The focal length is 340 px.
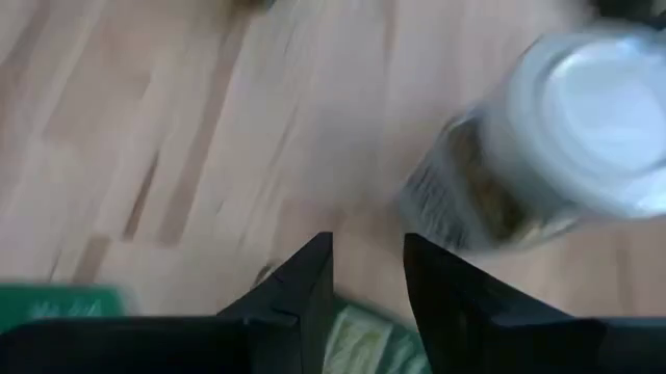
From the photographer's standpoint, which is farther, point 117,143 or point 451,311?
point 117,143

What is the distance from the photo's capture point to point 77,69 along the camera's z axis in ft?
0.61

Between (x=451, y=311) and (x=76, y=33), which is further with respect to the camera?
(x=76, y=33)

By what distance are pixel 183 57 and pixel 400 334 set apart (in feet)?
0.60

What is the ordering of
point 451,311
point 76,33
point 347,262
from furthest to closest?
point 76,33 > point 347,262 > point 451,311

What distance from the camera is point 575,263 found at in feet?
0.56

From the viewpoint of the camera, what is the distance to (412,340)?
11.4cm

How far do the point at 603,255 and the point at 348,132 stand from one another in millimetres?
146

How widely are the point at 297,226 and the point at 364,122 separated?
0.07 metres

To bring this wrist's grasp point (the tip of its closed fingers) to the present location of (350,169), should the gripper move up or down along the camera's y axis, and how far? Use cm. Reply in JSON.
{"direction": "up", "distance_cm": 2.8}

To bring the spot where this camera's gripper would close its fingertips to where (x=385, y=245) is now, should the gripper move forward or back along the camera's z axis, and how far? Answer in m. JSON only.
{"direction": "forward", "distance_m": 0.057}

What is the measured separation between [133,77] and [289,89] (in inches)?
3.41

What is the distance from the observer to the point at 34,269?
0.504 feet

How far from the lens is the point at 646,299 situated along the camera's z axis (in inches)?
6.53

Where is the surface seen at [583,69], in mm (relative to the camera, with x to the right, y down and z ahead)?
(53, -26, 73)

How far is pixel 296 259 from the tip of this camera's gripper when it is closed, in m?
0.03

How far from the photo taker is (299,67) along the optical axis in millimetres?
194

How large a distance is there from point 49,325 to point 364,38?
0.20 m

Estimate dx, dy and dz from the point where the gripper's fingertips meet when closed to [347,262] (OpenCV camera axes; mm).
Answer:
(-7, 17, 54)

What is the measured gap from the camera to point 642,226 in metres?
0.18

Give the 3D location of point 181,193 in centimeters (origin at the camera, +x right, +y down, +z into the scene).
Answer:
(-7.9, 0.2, 16.8)

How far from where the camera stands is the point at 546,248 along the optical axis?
171mm

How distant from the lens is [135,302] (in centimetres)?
15.2

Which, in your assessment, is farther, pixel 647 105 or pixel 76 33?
pixel 76 33

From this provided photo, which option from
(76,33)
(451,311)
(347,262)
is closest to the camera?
(451,311)

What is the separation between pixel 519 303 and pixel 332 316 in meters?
0.07

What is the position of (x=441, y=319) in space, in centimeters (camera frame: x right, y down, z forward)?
(2.3, 3.0, 7.6)
